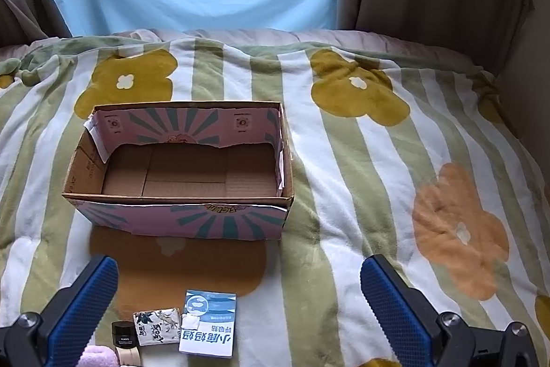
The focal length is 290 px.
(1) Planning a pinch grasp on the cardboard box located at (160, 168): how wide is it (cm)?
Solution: 20.6 cm
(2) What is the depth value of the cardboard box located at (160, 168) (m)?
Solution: 0.482 m
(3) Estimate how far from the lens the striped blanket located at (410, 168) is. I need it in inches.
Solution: 18.9 in
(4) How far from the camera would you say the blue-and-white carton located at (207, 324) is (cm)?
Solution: 32.5 cm
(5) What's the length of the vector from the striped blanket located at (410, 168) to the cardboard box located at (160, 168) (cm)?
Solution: 46.1 cm
